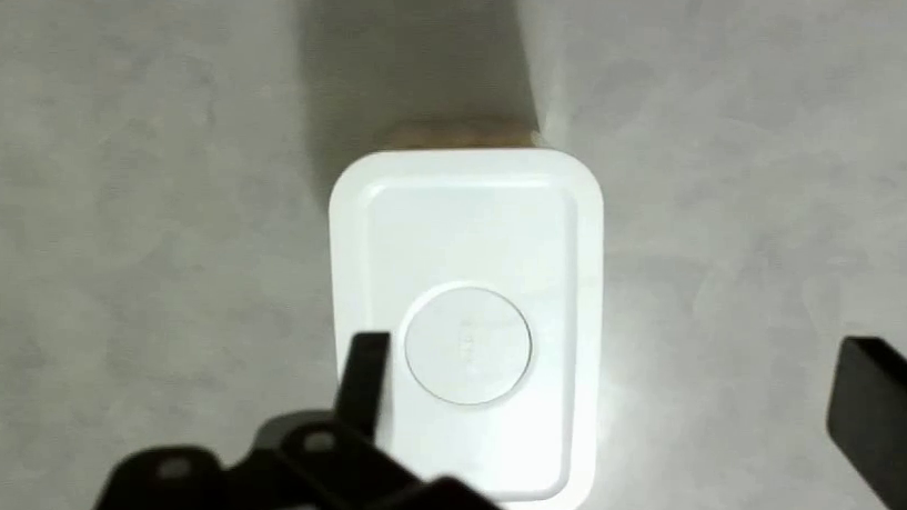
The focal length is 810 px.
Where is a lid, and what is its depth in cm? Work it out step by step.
Pixel: (466, 233)
Edges: (334, 323), (602, 323)
Apparent span = 602 - 334 = 268 px
Real span ≈ 10.6 cm
Depth = focal length * real span / apparent span = 810 * 10.6 / 268 = 32.0 cm
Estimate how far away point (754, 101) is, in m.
0.457
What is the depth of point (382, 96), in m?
0.459
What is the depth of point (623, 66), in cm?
45.3
